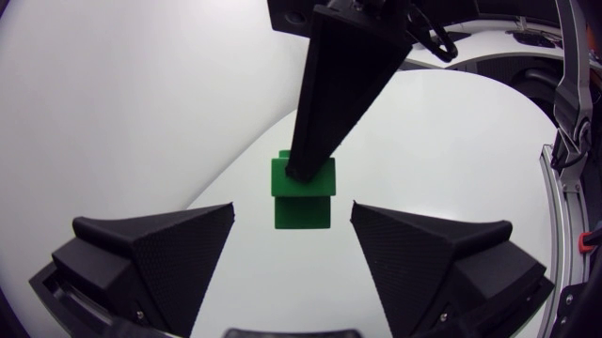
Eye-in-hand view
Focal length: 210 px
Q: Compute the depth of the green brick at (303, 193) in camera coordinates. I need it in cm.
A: about 10.1 centimetres
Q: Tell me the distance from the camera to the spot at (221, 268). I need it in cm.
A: about 36.5 centimetres
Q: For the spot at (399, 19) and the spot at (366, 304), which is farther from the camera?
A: the spot at (366, 304)
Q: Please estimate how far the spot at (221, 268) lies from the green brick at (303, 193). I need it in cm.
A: about 36.9 centimetres
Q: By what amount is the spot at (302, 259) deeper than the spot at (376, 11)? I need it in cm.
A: about 23.9 centimetres
